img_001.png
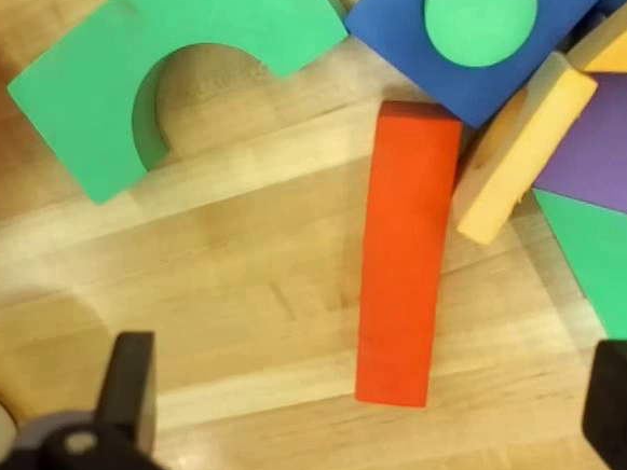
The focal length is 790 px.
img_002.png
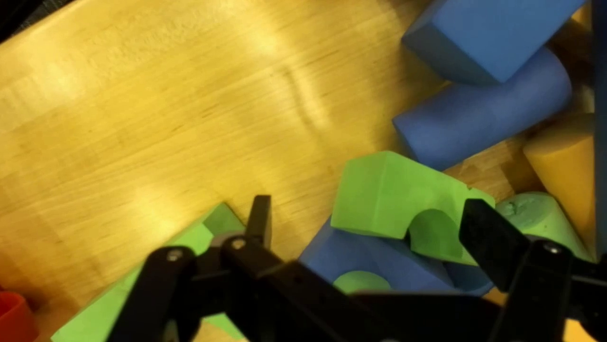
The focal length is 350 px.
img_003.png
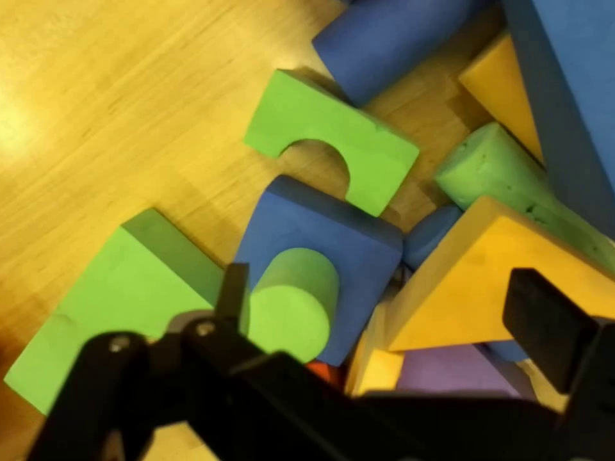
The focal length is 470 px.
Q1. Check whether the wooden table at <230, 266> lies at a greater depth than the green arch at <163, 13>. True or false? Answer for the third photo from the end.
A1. True

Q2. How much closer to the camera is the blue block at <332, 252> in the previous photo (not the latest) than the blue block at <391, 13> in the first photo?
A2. 147 millimeters

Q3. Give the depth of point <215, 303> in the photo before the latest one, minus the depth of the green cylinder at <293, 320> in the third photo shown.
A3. -82 millimeters

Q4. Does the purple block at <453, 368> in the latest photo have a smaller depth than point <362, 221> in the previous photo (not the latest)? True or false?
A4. False

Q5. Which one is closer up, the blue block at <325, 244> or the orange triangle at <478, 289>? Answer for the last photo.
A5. The orange triangle

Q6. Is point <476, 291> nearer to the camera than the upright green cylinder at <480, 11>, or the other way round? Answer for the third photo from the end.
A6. The upright green cylinder at <480, 11>

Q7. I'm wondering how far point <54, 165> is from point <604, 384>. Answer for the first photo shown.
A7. Approx. 343 millimeters

